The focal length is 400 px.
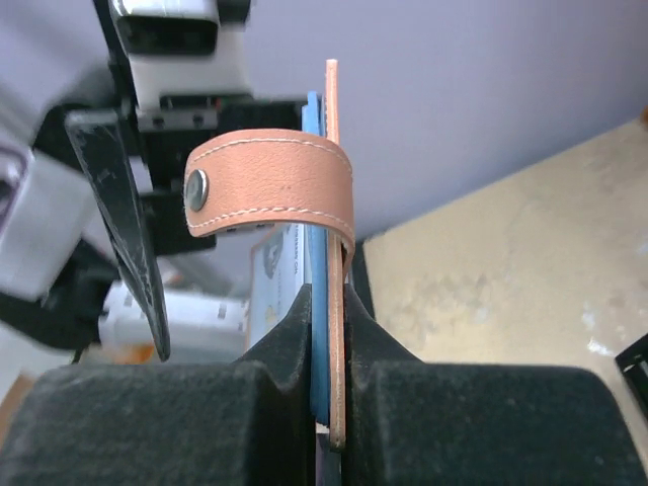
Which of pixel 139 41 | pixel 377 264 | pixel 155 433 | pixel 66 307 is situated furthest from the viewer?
pixel 377 264

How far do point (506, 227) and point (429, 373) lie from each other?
62.3cm

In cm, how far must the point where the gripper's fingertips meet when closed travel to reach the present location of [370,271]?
54.5

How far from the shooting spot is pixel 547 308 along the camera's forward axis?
0.490m

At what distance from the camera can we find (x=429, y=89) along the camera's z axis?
1.941 feet

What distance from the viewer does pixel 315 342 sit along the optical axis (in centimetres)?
9.3

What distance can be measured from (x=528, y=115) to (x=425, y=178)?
0.185 meters

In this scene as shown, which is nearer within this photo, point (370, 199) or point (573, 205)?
point (573, 205)

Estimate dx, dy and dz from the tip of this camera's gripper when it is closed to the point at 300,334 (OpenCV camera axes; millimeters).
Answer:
(-6, 5, -55)

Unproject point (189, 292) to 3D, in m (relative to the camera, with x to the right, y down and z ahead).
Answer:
(-0.288, 0.089, 0.810)

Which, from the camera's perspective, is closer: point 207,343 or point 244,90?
point 244,90

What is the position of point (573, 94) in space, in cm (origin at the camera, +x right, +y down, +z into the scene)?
(36.8, -23.3, 59.5)

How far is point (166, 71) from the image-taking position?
0.646 feet

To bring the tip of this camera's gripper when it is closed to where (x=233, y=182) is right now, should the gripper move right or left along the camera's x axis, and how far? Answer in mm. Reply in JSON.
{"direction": "left", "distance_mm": 22}

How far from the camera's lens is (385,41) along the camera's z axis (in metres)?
0.543

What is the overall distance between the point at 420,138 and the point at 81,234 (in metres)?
0.498

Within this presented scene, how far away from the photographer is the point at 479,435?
0.031 metres

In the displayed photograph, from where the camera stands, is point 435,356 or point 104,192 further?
point 435,356

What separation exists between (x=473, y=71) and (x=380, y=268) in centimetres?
33.4

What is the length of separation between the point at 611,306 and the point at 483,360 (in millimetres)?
157

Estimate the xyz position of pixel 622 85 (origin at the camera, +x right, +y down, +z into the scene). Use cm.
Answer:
(43.5, -24.3, 58.6)

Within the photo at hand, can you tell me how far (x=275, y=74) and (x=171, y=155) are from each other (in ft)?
1.325

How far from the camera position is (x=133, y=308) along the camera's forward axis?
0.432m

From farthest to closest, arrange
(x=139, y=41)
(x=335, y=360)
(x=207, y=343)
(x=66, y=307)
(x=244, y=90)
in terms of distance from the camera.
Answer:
(x=207, y=343) > (x=66, y=307) > (x=244, y=90) > (x=139, y=41) > (x=335, y=360)

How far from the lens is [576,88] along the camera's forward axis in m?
0.589

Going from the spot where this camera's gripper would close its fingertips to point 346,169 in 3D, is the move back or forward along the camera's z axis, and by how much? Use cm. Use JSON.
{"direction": "back", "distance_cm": 4.0}

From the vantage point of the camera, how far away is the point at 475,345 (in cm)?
50.7
